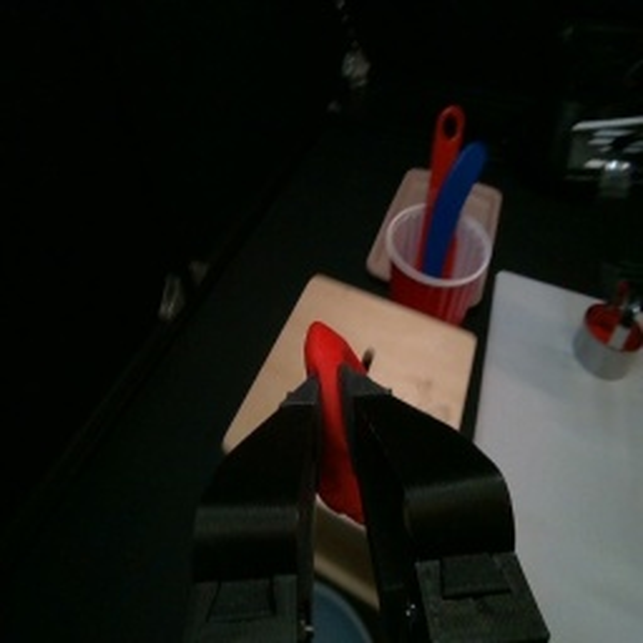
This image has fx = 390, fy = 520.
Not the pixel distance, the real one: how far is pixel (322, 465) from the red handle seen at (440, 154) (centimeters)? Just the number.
37.2

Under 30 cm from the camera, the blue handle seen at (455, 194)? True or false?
False.

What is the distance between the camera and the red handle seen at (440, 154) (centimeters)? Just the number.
43.2

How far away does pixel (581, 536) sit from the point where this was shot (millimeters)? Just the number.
310

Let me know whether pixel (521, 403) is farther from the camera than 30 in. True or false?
False.

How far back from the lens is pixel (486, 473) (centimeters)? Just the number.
7.5

